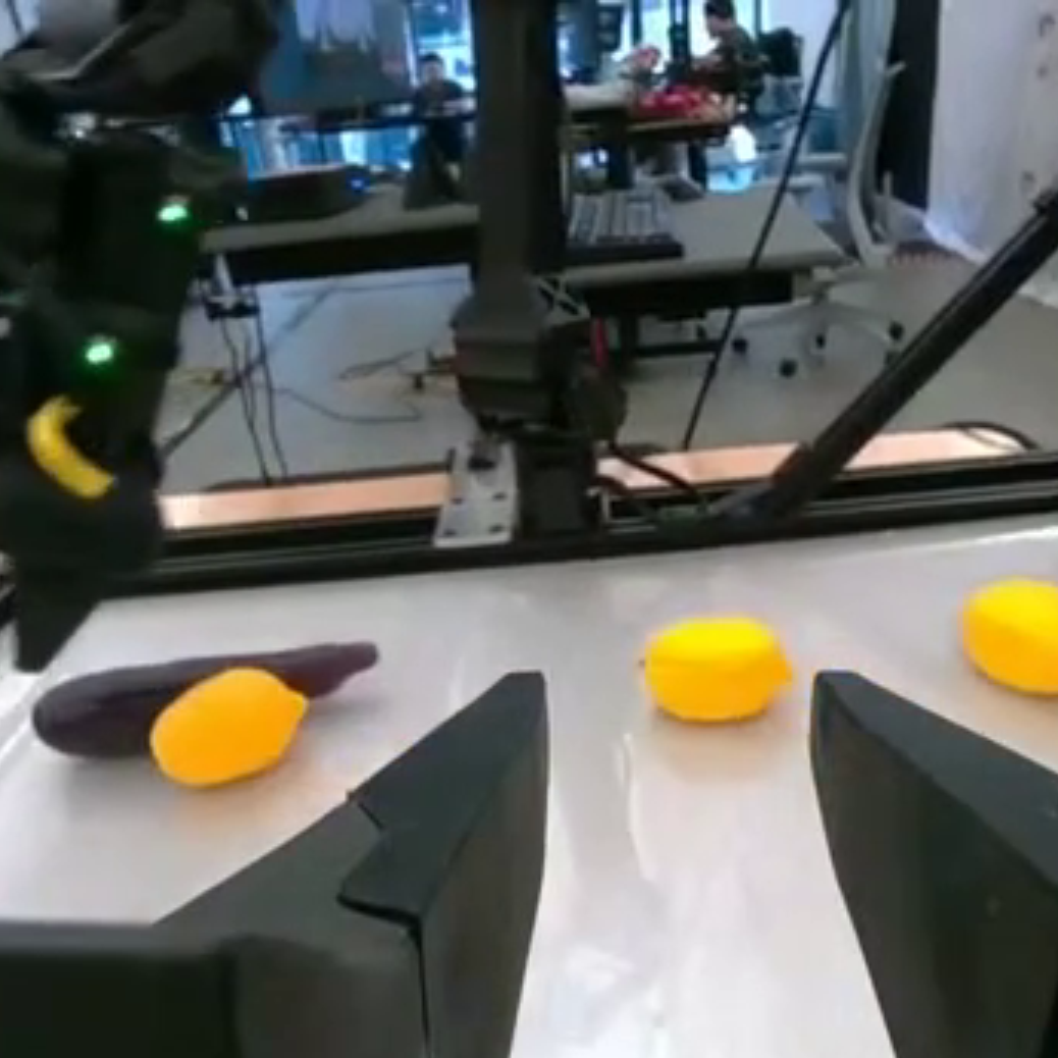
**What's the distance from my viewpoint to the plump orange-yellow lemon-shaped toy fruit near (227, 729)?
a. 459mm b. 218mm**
a

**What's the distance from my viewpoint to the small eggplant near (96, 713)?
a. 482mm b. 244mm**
a

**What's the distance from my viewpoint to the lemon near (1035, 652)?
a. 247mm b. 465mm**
b

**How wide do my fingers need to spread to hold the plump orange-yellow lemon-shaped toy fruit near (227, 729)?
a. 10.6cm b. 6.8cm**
b

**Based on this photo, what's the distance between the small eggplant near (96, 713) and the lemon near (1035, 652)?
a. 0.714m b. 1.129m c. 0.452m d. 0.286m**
c

